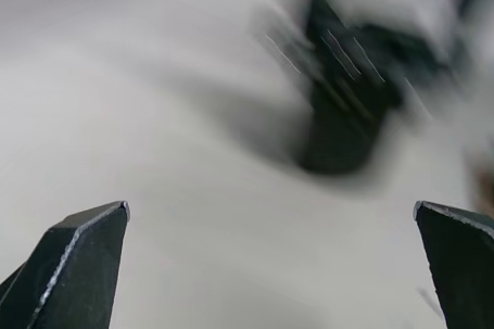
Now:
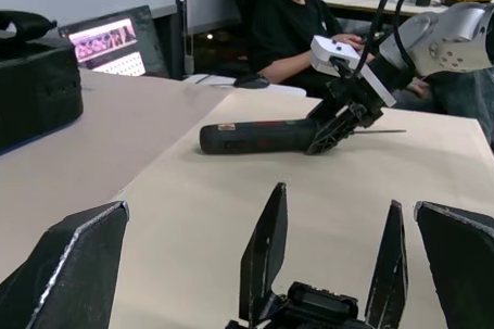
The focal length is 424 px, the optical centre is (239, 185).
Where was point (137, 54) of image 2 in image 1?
out of view
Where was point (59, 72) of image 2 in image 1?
out of view
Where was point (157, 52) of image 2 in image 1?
out of view
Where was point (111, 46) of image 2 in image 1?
out of view
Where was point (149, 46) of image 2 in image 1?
out of view
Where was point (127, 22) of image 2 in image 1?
out of view
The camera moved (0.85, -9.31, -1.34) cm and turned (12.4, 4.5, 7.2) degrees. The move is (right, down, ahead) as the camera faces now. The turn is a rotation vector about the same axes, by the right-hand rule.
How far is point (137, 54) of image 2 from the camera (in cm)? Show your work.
Match in image 1: out of view, so can't triangulate
Depth by eye ≈ 105.1 cm
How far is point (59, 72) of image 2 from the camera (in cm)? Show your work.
Match in image 1: out of view, so can't triangulate
Depth by eye ≈ 51.1 cm
